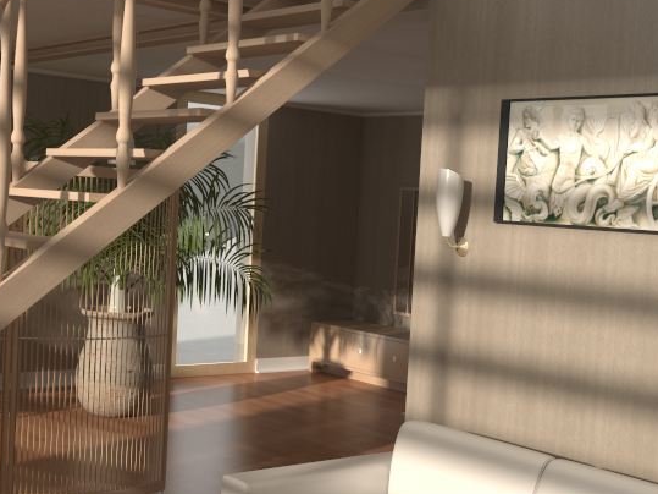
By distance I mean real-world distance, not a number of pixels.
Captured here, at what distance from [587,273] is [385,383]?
5434mm

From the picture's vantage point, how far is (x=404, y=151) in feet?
32.2

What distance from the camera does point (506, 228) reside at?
168 inches

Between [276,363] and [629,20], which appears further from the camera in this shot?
[276,363]

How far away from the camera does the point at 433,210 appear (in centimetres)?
461

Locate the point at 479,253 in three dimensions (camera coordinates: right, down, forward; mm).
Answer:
(613, 27, 4387)

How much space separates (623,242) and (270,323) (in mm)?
6232

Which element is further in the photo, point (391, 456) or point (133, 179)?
point (391, 456)

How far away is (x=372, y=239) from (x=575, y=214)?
6.20m

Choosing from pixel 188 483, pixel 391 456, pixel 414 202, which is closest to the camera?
pixel 391 456

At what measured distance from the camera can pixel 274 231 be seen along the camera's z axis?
9.76 m

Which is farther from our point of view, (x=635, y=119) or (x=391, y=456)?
(x=391, y=456)

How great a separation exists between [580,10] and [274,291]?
20.1 feet

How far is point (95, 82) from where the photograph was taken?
866cm

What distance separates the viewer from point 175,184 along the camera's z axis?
3976 mm

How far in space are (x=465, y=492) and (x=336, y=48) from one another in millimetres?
1821

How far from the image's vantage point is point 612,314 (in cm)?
384

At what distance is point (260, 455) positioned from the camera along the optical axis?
259 inches

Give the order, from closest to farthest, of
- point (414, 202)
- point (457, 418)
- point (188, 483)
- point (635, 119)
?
point (635, 119) < point (457, 418) < point (188, 483) < point (414, 202)

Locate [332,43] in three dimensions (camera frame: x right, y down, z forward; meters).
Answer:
(0.02, -0.81, 4.36)

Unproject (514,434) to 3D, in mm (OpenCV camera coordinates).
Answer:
(731, 740, 4209)

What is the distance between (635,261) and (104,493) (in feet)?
8.95

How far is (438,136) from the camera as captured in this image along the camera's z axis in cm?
460
